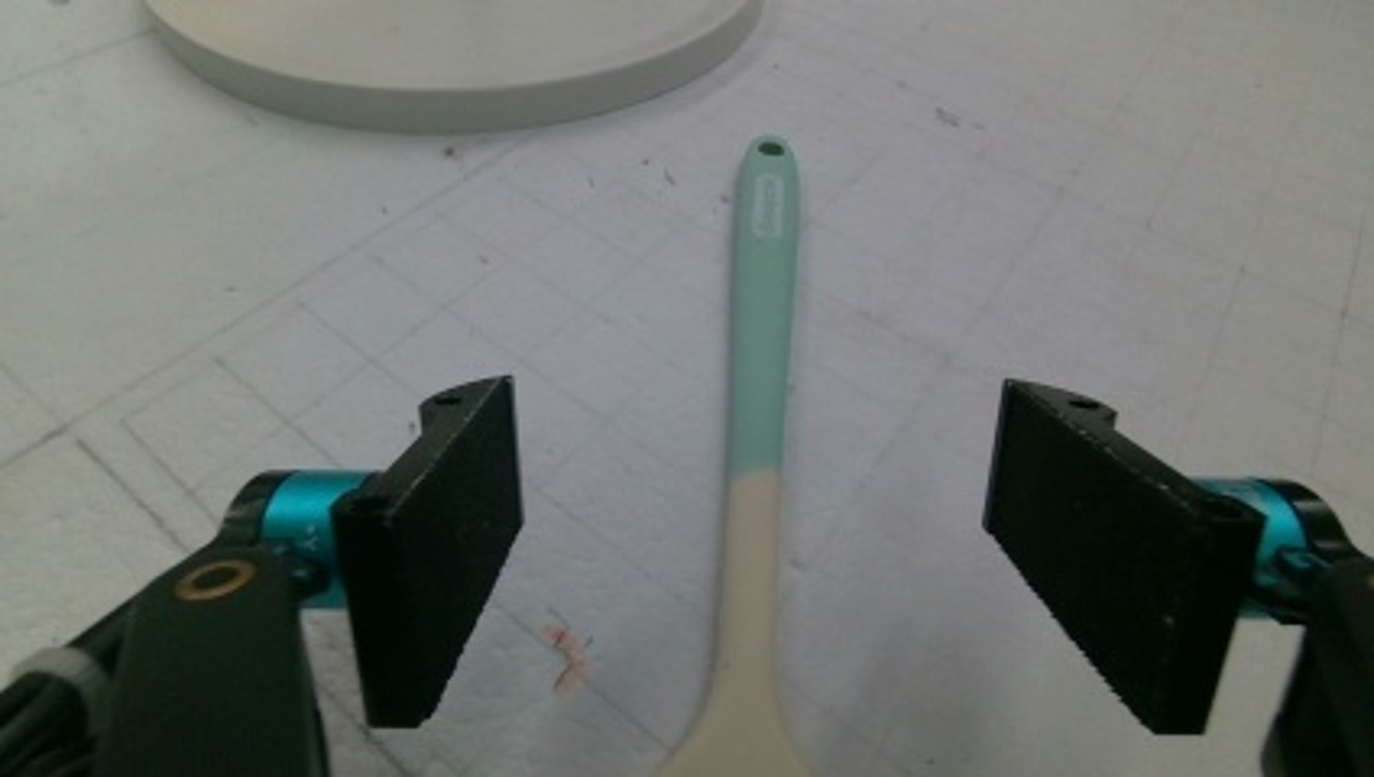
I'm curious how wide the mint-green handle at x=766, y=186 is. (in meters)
0.013 meters
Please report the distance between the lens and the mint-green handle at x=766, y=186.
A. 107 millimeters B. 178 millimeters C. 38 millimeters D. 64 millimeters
B. 178 millimeters
